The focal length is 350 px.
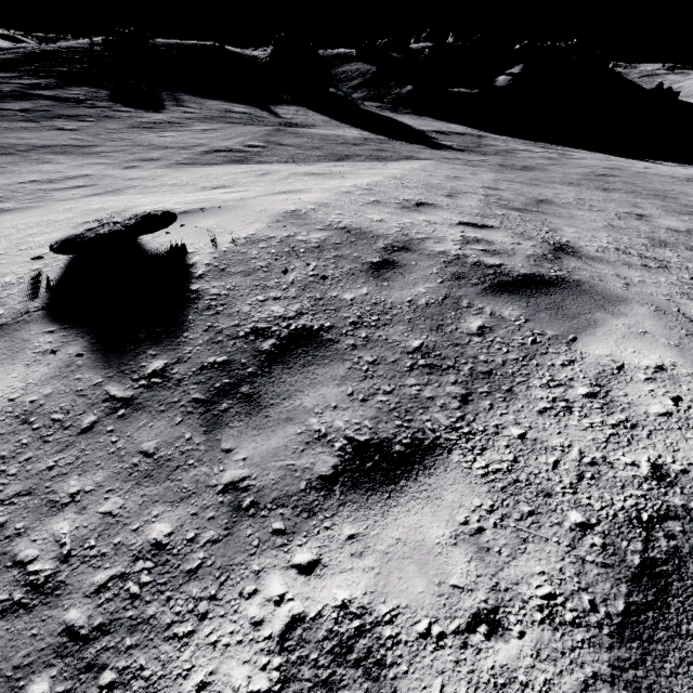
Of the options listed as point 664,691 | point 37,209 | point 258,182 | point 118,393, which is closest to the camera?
point 664,691

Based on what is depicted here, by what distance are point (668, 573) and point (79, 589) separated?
2.29 m

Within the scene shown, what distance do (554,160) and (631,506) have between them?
18.5 metres

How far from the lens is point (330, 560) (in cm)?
146

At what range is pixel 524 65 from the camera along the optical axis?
62250mm

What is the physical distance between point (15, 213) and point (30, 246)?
8.52 ft

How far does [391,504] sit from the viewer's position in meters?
1.66

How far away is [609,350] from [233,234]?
11.4ft

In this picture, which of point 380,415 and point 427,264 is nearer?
point 380,415

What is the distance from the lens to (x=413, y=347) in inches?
99.3

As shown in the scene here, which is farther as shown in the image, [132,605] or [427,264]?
[427,264]

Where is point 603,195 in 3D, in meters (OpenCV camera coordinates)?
(7.31, -4.29, 9.84)

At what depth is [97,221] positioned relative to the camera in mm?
3555

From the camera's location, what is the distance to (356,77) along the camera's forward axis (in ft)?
218

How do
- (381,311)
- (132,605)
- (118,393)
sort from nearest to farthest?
(132,605) → (118,393) → (381,311)

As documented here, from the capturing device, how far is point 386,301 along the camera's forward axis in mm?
2902

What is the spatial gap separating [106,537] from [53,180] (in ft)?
32.2

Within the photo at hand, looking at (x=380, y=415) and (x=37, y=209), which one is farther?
(x=37, y=209)

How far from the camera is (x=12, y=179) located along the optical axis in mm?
8023

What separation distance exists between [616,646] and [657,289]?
3.69 meters

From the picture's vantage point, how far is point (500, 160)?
14.0 m

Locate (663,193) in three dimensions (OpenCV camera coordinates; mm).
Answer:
(10326, -4995, 11297)

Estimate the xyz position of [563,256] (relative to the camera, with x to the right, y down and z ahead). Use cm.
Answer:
(259, -108, 413)
